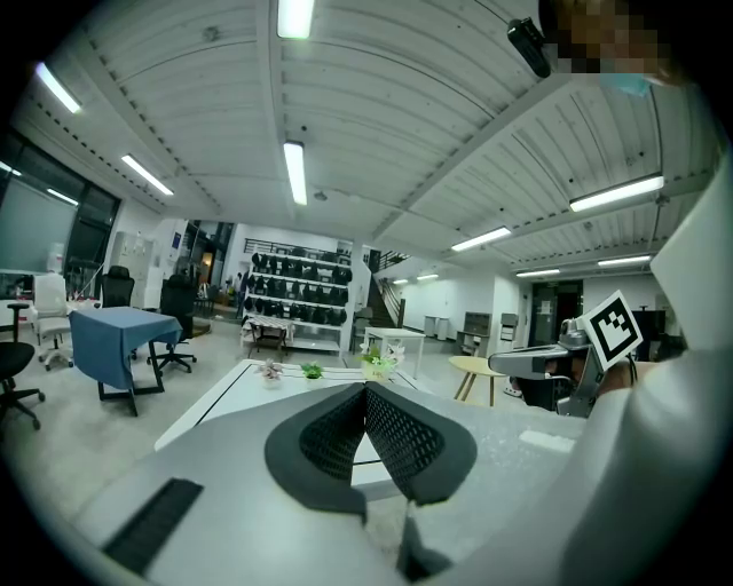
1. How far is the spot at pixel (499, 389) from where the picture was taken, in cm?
219.8 centimeters.
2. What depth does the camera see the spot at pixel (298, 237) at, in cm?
Estimated at 571.2 centimeters.
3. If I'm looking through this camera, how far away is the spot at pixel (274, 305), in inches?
The depth is 121.7 inches.
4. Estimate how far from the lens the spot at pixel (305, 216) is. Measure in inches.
About 141.1 inches from the camera.
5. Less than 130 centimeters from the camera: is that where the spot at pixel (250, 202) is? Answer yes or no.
No
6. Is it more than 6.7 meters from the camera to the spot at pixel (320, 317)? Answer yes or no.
No
